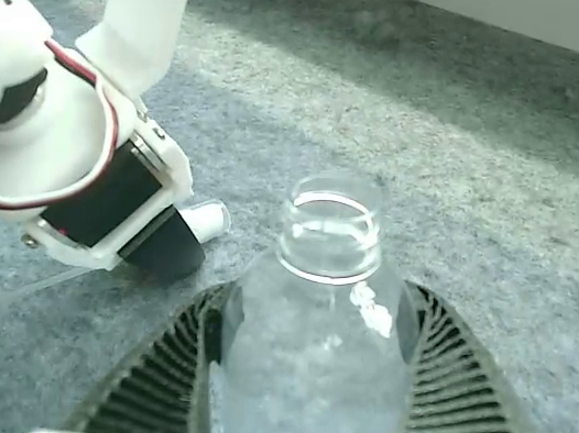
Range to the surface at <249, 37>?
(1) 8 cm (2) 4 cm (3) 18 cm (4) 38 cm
4
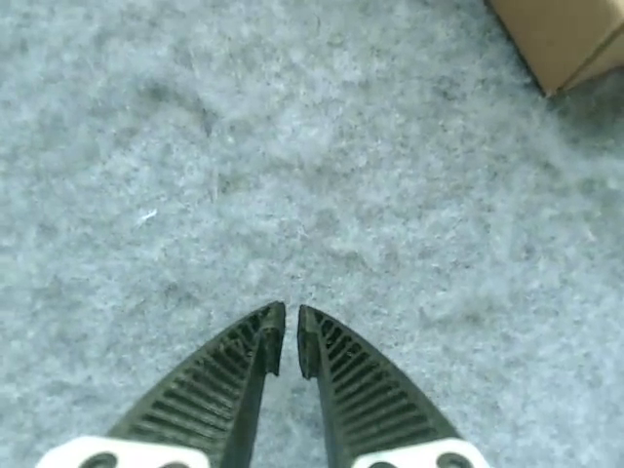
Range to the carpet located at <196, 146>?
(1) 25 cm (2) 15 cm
2
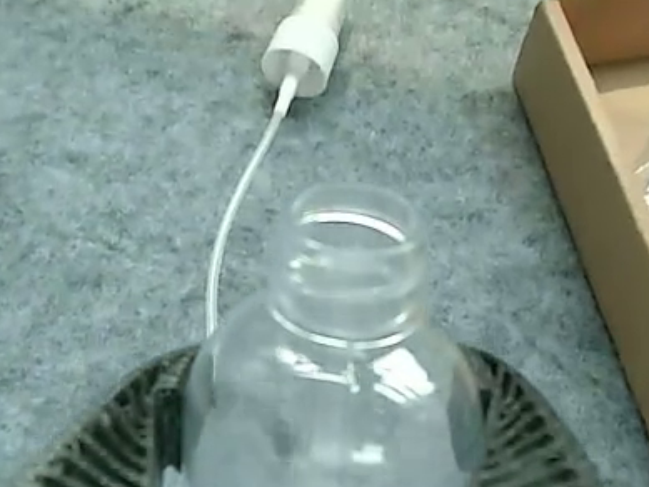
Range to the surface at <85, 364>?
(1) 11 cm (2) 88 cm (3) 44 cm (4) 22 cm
4
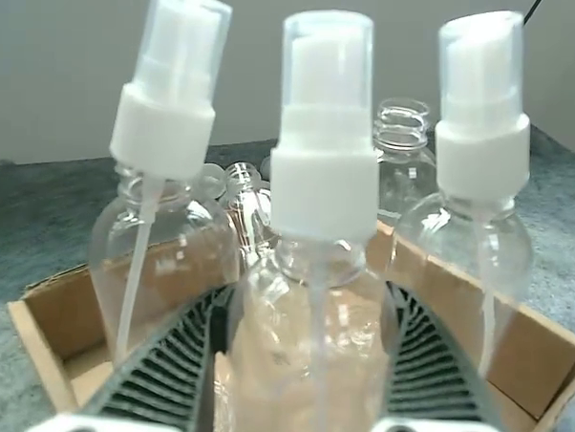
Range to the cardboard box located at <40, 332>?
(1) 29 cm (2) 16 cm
2
